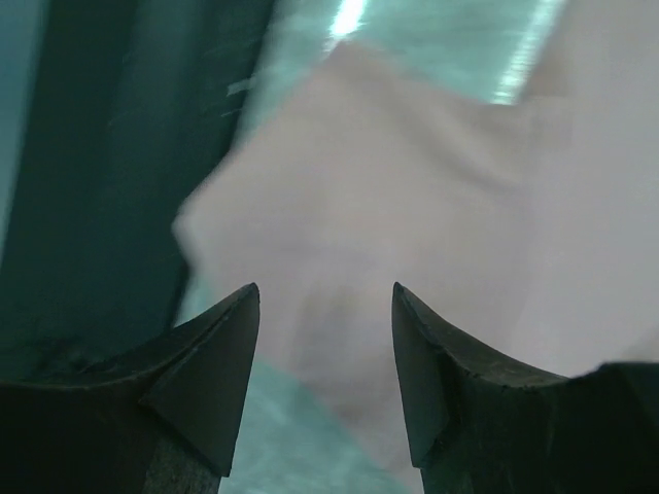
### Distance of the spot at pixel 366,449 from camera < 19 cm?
No.

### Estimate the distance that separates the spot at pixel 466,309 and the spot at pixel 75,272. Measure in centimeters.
Approx. 24.0 cm.

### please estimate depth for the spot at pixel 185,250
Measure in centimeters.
Approx. 24.1 cm.

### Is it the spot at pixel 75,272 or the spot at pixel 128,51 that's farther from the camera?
The spot at pixel 75,272.

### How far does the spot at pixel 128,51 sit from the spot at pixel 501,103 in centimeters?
Approx. 20.0 cm.

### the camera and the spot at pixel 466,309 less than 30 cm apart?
Yes.

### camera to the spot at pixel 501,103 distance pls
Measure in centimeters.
Approx. 20.1 cm.

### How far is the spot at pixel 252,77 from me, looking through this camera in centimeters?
Approx. 21.6 cm.

